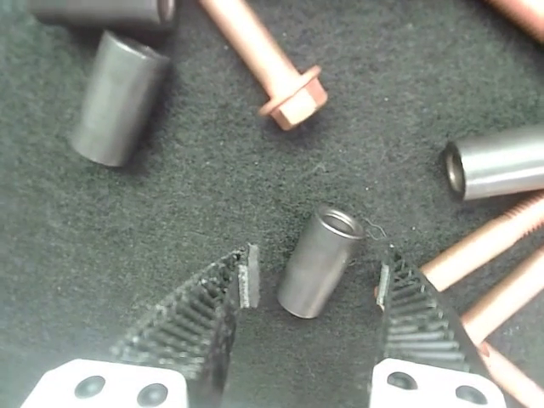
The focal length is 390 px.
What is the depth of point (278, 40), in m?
0.119
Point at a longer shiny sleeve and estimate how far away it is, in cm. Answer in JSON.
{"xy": [501, 162], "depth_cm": 11.0}
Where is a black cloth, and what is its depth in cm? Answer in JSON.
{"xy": [196, 205], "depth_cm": 14.6}
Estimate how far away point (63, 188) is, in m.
0.151
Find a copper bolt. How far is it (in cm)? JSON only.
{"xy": [268, 59], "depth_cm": 11.2}
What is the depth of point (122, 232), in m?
0.155
